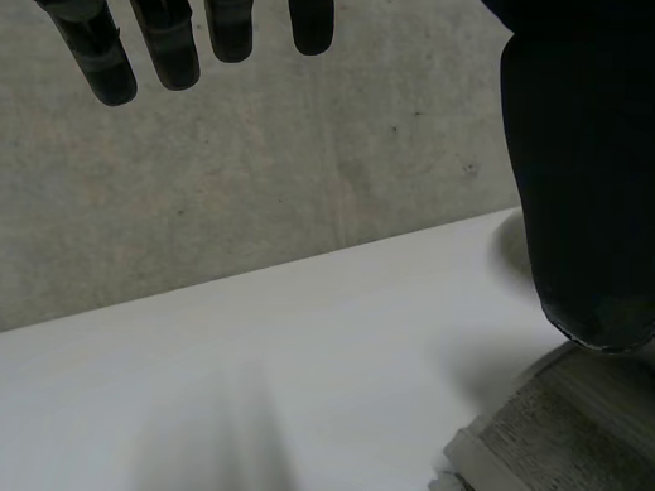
The z-distance from the camera to the spot at pixel [340, 59] is 64.7 cm.
In camera coordinates, the wall at [178, 208] has a depth of 64.0 cm.
Depth-wise, of the spot at pixel [11, 277] and the table at [242, 371], the nearer is the table at [242, 371].
The camera sees the spot at pixel [324, 428] at a depth of 34.7 cm.
The 3D distance between the wall at [178, 208] and the table at [242, 371] comes to 28.4 cm.
The additional distance from the camera to the spot at pixel [496, 181], beyond the spot at pixel [242, 311], is 19.6 cm.
The distance from the camera to the spot at pixel [124, 346] is 52.4 cm.
